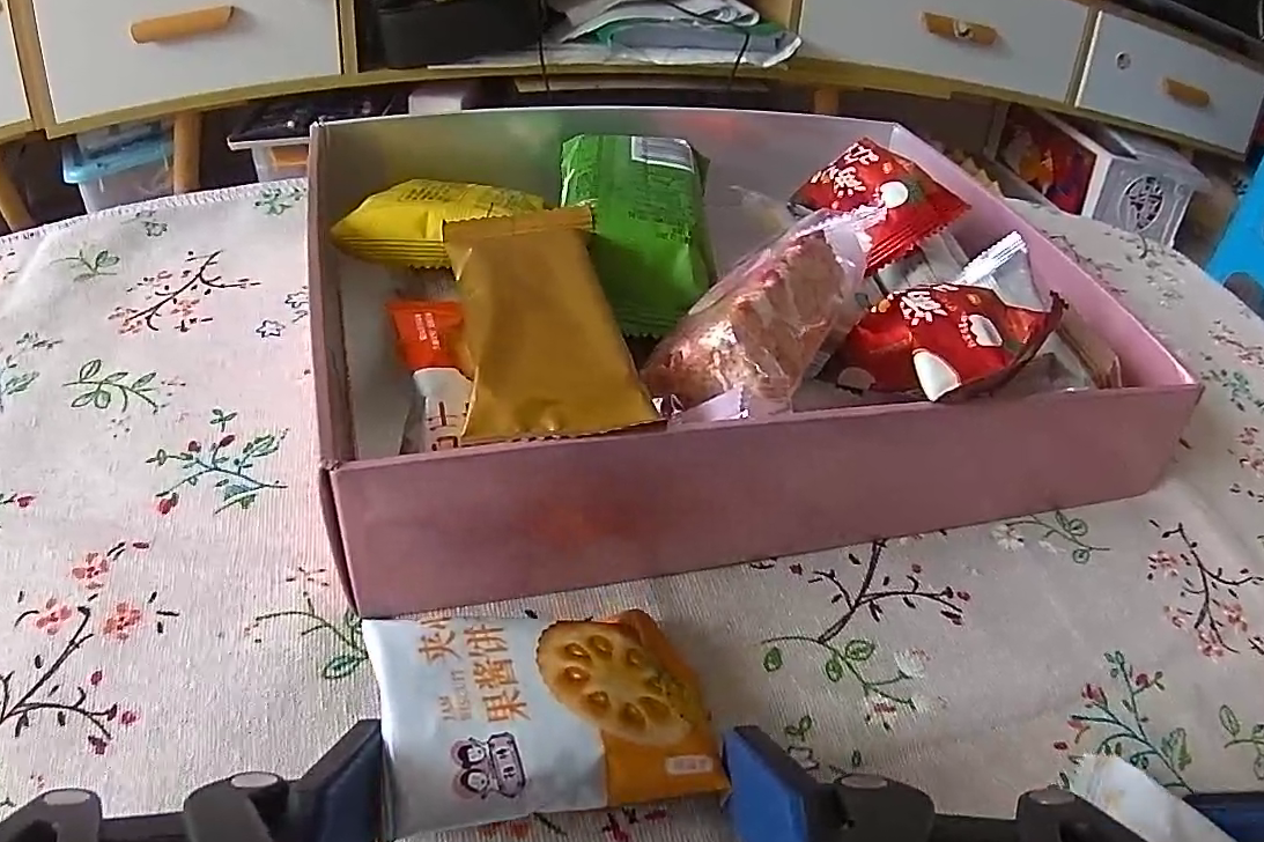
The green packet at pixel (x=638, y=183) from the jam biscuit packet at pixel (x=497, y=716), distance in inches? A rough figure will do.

7 in.

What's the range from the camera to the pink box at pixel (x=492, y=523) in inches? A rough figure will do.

7 in.

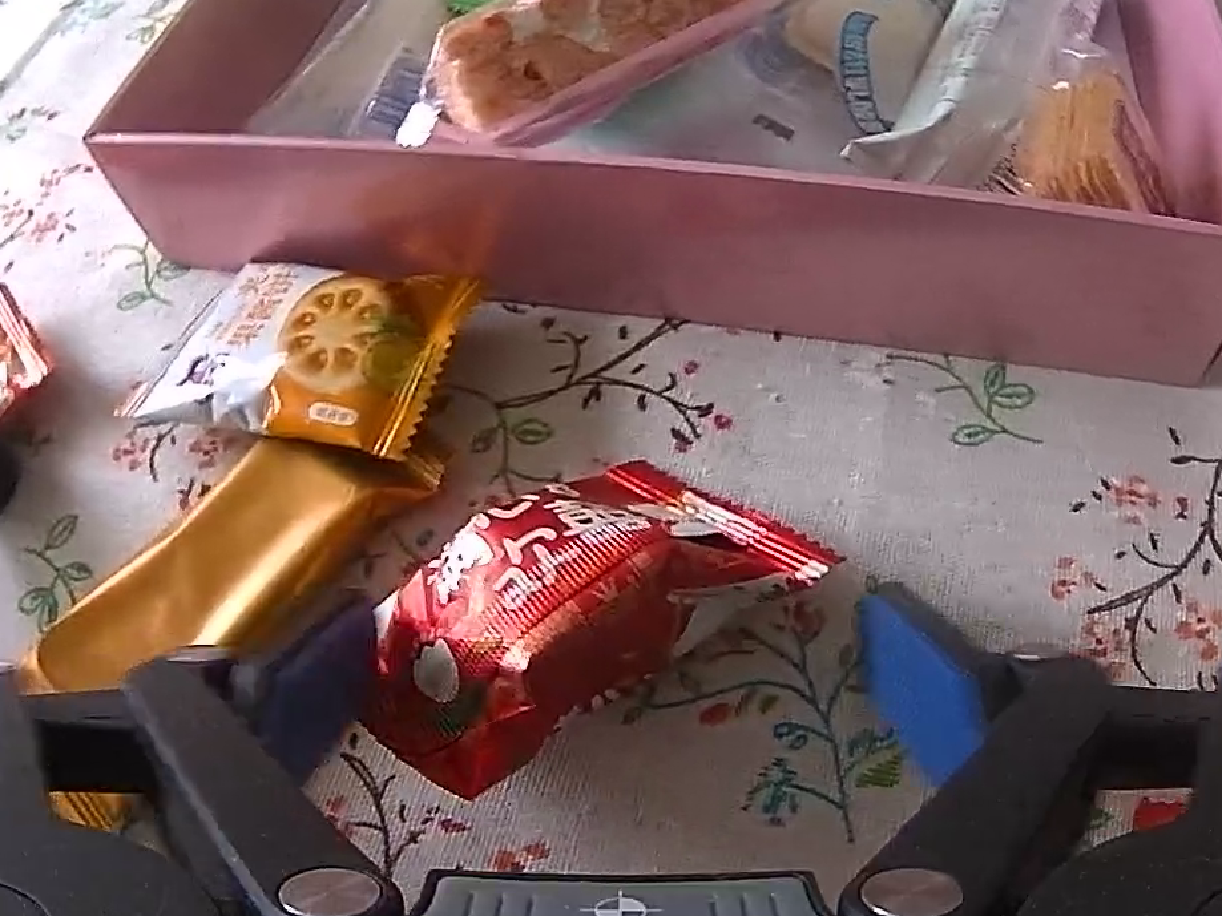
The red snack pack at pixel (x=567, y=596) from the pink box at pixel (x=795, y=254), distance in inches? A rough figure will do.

3 in.

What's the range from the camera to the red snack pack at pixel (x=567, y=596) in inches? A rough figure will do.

5 in.

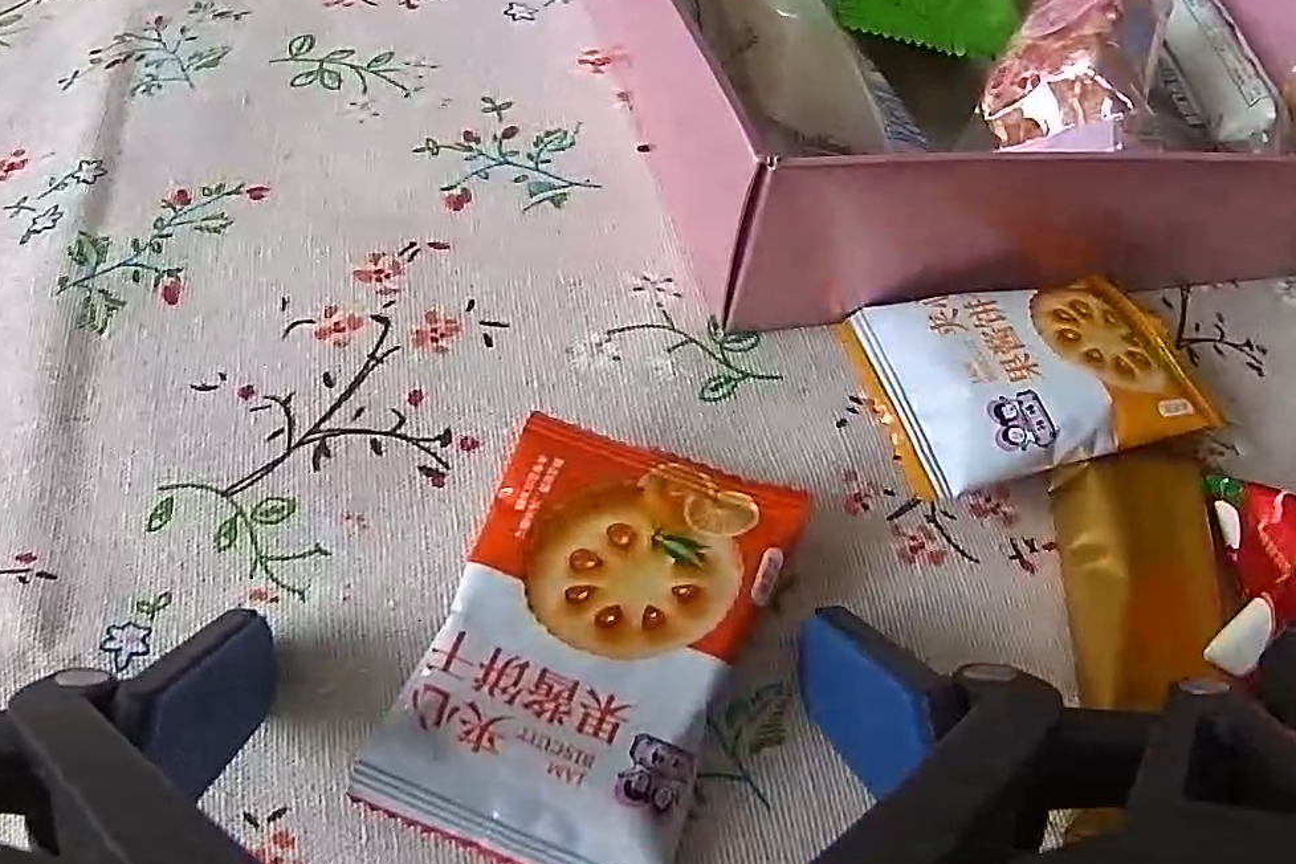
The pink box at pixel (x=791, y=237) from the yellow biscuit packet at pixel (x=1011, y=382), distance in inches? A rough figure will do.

2 in.

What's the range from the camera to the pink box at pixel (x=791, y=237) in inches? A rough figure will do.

7 in.

